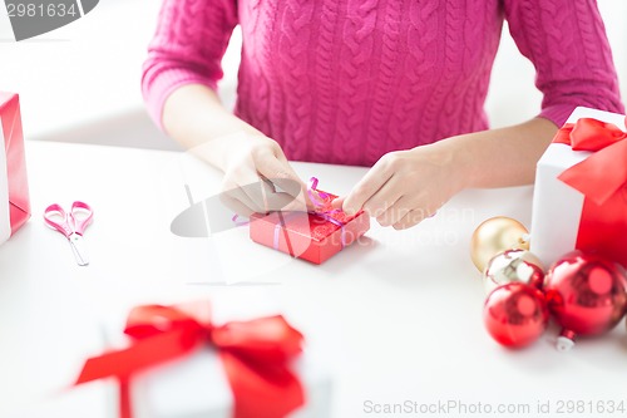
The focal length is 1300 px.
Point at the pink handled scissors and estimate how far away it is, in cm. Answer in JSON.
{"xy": [72, 226], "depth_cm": 144.2}
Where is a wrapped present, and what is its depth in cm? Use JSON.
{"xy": [212, 368], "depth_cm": 112.4}
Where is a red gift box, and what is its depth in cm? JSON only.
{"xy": [309, 231], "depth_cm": 138.6}
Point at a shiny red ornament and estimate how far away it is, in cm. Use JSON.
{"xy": [516, 314], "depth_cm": 121.5}
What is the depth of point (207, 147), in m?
1.588
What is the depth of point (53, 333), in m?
1.266
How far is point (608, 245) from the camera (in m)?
1.277
